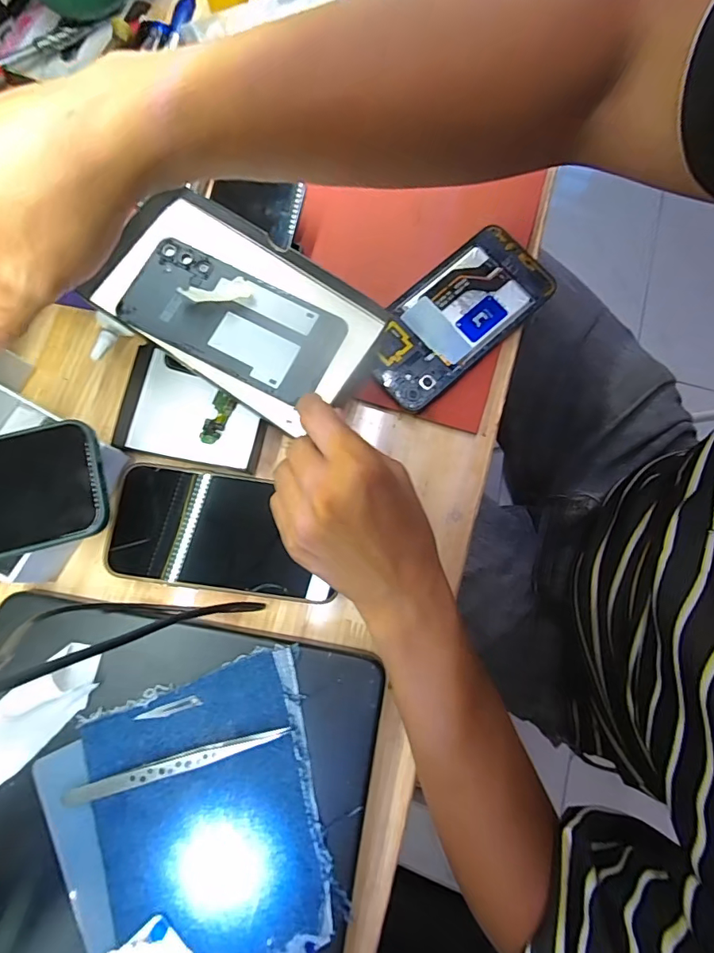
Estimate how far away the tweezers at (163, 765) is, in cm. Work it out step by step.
Edges: (64, 800), (289, 729)
Real size parallel to the image plane ~ 14.2 cm
Size in the image = sqrt((289 - 64)**2 + (800 - 729)**2) = 236 px
Focal length ~ 460 px
Distance = focal length * real size / size in the image = 460 * 14.2 / 236 = 27.7 cm
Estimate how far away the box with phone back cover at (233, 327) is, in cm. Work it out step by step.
Edges: (122, 232), (357, 386)
Real size parallel to the image plane ~ 20.0 cm
Size in the image = sqrt((357 - 122)**2 + (386 - 232)**2) = 281 px
Distance = focal length * real size / size in the image = 460 * 20.0 / 281 = 32.7 cm
